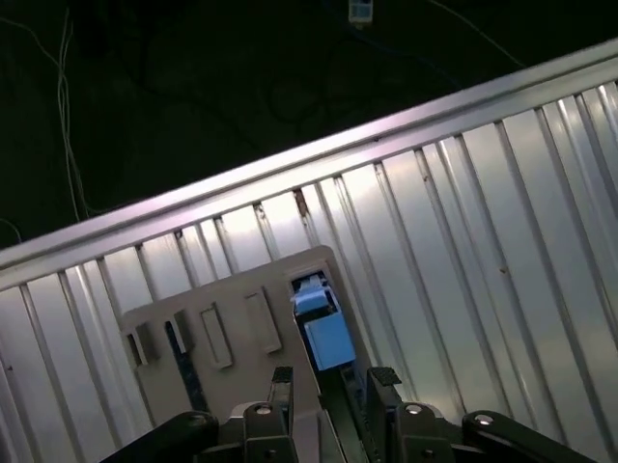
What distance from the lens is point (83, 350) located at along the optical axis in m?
0.364

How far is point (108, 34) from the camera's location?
120.5cm

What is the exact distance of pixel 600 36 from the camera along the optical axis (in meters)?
1.180

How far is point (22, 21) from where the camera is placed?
122.0cm

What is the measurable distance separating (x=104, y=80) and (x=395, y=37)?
36.58 inches

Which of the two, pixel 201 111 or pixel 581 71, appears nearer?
pixel 581 71

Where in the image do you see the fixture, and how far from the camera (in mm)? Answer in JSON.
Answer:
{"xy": [223, 329], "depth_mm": 350}

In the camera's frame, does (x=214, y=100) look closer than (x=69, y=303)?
No

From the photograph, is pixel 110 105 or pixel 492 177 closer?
pixel 492 177

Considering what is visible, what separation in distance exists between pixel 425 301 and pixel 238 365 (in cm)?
18.4

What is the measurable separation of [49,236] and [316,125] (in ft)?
3.061

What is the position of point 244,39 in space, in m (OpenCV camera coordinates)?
(-0.197, -0.623, 1.194)

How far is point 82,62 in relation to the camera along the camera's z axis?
1.209m

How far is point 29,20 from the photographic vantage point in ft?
3.999

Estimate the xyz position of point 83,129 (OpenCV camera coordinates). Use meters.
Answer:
(-0.714, -0.343, 1.209)

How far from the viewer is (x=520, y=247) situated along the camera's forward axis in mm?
358

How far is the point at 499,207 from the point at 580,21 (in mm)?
1241

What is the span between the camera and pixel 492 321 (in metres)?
0.358
